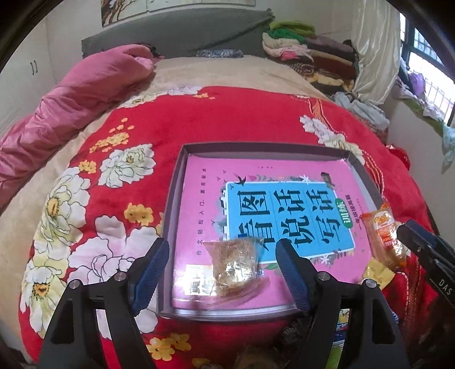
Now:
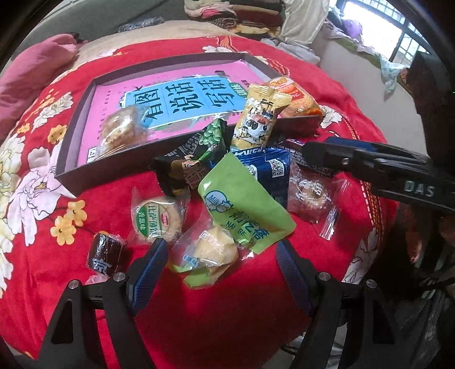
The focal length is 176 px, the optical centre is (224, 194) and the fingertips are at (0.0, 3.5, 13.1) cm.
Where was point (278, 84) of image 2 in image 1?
[381, 222]
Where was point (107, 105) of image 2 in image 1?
[205, 196]
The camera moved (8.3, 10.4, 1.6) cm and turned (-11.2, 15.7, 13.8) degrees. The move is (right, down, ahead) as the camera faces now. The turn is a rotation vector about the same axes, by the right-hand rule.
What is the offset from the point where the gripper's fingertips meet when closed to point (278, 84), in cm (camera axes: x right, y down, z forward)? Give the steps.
Match in image 1: (381, 222)
Lens distortion: too large to triangulate
Depth by eye ~ 19.6 cm
Right of the camera ~ 7.3 cm
Down from the camera ~ -14.9 cm
Offset = (right, down, depth) - fingertips = (7.3, -14.9, 19.6) - (0.0, 3.5, 13.1) = (7.3, -18.4, 6.5) cm
Between the fingers? no
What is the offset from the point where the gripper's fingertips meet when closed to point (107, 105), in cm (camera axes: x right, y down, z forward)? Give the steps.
Match in image 1: (205, 196)
Lens distortion: too large to triangulate
Depth by eye ~ 19.1 cm
Right of the camera ~ -17.0 cm
Down from the camera ~ -13.1 cm
Offset = (right, down, depth) - fingertips = (-17.0, -13.1, 19.1) - (0.0, 3.5, 13.1) = (-17.0, -16.6, 6.0) cm
Between the fingers? no
